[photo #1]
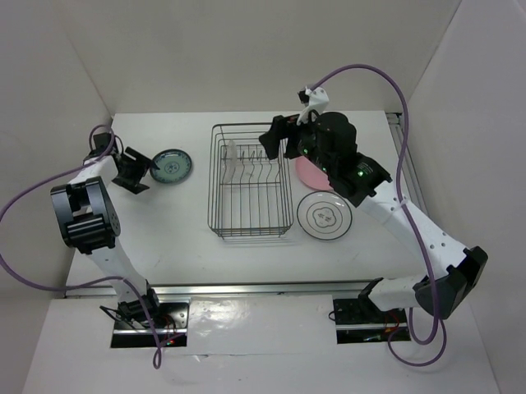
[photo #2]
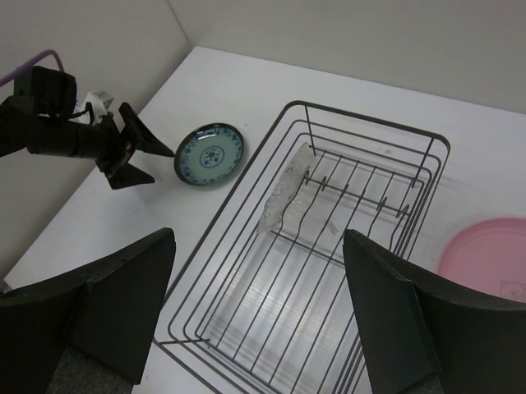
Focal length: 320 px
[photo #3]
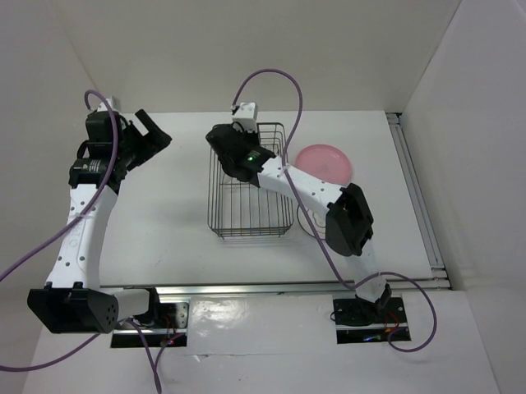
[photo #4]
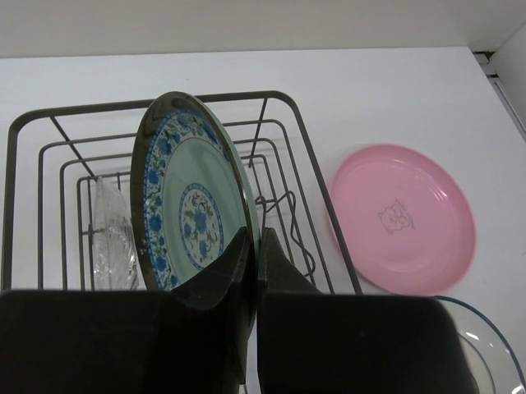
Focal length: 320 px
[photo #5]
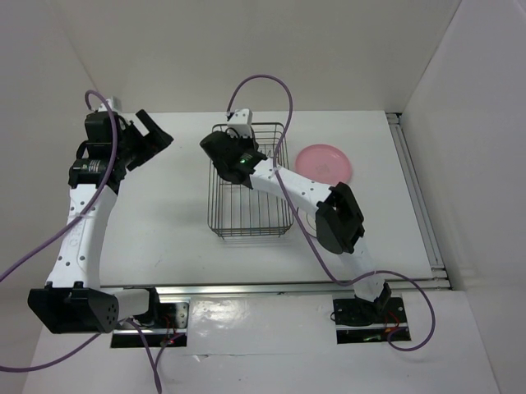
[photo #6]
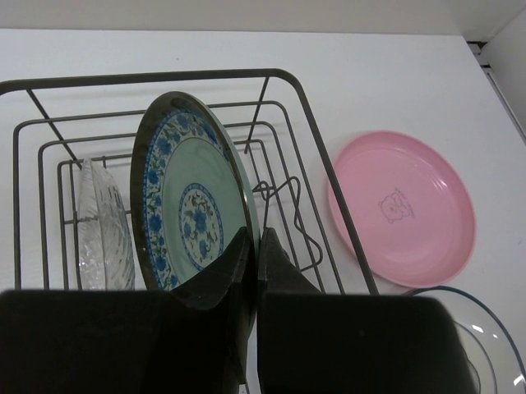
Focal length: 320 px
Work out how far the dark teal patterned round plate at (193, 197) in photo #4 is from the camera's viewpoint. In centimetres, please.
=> 19.1 centimetres from the camera.
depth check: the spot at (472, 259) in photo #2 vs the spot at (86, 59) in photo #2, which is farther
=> The spot at (86, 59) in photo #2.
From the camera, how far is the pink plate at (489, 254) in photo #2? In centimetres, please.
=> 43.7 centimetres, roughly.
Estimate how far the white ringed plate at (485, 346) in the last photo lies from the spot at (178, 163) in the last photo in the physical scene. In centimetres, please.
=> Best guess: 39.3 centimetres.
